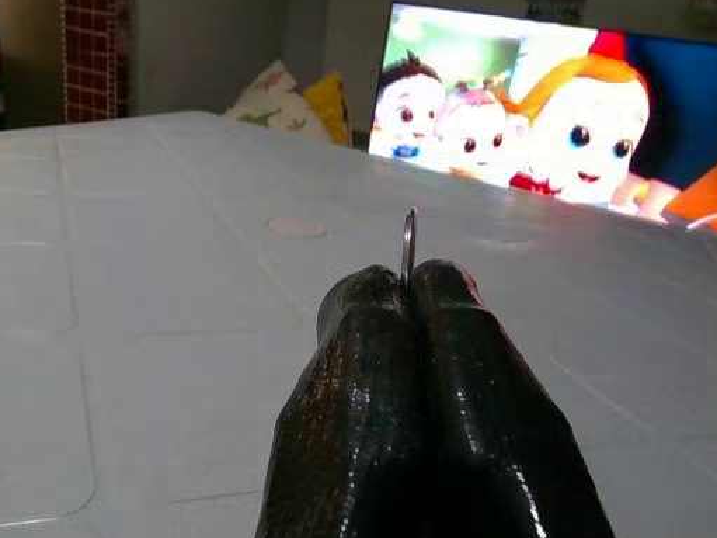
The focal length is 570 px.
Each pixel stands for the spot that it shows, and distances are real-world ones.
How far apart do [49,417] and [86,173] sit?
351 millimetres

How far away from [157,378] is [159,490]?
6.4 centimetres

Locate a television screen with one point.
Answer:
(574, 100)

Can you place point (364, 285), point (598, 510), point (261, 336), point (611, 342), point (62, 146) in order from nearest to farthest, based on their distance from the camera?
point (598, 510)
point (364, 285)
point (261, 336)
point (611, 342)
point (62, 146)

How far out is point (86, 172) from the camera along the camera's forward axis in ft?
1.66

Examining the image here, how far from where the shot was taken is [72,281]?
0.31m

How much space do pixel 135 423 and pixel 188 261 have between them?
160 millimetres

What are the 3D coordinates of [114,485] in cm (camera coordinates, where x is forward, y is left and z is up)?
(18.2, 7.9, -7.0)

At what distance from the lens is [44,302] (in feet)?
0.92

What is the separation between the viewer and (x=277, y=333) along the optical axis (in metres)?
0.29

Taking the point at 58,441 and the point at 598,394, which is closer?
the point at 58,441

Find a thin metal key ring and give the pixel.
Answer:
[410,247]

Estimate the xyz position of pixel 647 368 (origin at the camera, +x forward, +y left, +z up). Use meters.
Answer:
(0.330, -0.166, -0.057)

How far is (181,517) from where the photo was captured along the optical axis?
0.573 ft

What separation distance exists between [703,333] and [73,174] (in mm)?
514

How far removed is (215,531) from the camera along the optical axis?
0.564 ft

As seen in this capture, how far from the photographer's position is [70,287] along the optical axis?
301 millimetres

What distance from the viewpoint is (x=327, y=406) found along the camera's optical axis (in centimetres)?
6.1

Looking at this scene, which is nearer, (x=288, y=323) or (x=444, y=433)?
(x=444, y=433)
